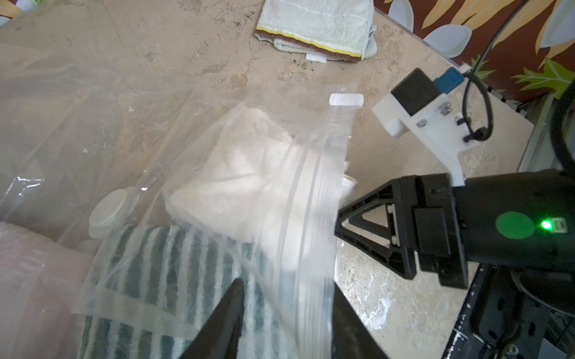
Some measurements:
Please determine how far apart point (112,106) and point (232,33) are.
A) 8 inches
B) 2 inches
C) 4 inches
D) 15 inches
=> A
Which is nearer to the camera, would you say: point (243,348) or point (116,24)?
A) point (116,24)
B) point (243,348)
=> B
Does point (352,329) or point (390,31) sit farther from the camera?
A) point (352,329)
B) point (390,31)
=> B
